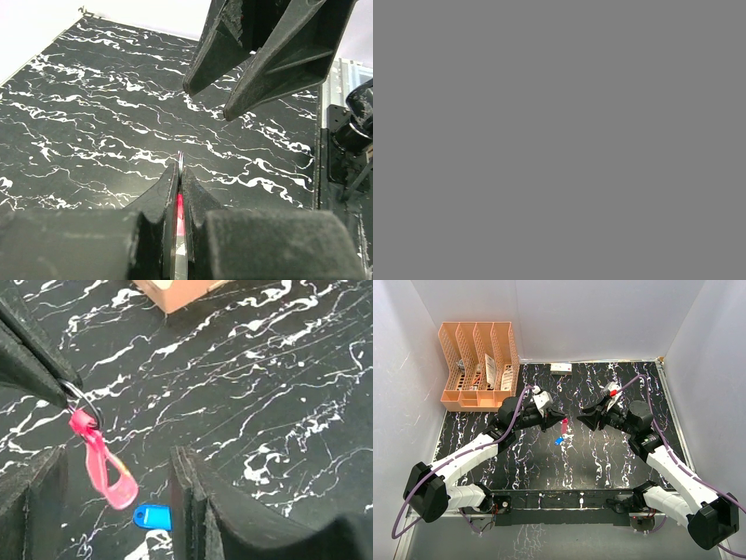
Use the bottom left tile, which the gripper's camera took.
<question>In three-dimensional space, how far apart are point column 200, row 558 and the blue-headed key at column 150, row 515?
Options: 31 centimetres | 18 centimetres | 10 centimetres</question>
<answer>31 centimetres</answer>
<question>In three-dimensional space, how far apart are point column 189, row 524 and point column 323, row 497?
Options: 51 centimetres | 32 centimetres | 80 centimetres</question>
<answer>32 centimetres</answer>
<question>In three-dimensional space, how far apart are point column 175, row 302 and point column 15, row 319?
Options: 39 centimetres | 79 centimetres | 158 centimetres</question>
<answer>39 centimetres</answer>
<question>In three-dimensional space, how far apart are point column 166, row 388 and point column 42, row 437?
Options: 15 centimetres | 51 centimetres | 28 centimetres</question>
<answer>15 centimetres</answer>
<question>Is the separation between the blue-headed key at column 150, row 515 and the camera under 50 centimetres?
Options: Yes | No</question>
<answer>Yes</answer>
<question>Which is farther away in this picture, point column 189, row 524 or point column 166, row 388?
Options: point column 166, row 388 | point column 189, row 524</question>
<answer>point column 166, row 388</answer>
